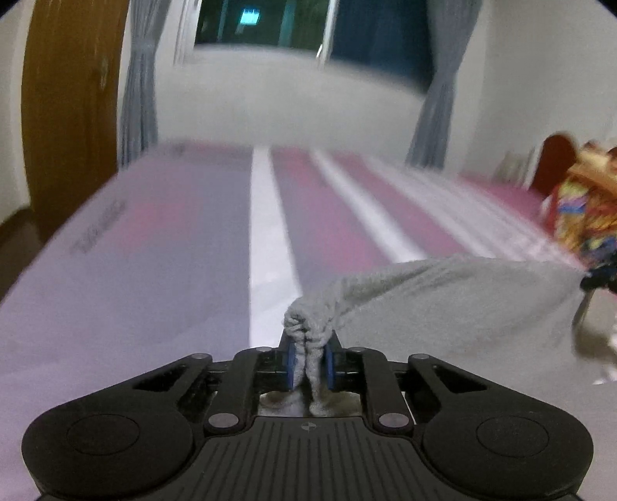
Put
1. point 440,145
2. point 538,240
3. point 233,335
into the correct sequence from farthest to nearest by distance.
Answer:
point 440,145
point 538,240
point 233,335

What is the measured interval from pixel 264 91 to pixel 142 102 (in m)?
0.671

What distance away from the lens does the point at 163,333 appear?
0.241 m

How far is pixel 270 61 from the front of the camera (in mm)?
1374

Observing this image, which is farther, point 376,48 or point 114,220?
point 376,48

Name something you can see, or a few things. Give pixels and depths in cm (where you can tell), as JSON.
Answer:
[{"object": "grey pants", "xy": [456, 304]}, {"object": "striped bedsheet", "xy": [161, 270], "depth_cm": 31.7}]

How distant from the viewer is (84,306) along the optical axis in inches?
9.45

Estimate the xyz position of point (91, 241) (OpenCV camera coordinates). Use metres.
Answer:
(-0.318, -0.018, 0.341)

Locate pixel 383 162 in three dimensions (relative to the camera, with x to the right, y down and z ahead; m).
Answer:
(0.276, -0.327, 1.017)

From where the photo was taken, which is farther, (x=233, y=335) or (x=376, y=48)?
(x=376, y=48)

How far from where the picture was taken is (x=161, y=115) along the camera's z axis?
1.365m

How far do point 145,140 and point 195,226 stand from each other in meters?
1.250

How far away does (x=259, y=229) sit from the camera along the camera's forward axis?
0.438 meters

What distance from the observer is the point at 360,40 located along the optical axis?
1405mm

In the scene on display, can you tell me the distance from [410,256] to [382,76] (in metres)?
1.586

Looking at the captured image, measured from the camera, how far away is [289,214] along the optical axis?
0.499 meters

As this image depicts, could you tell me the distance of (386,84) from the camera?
156.0 centimetres

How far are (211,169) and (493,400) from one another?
72.1 cm
